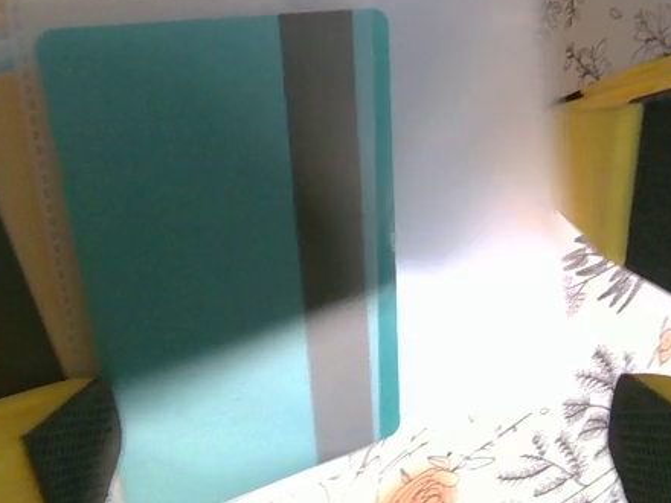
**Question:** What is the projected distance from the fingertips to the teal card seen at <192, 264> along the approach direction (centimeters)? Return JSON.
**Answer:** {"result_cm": 1.4}

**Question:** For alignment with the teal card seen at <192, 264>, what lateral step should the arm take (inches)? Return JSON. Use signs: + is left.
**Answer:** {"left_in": 1.1}

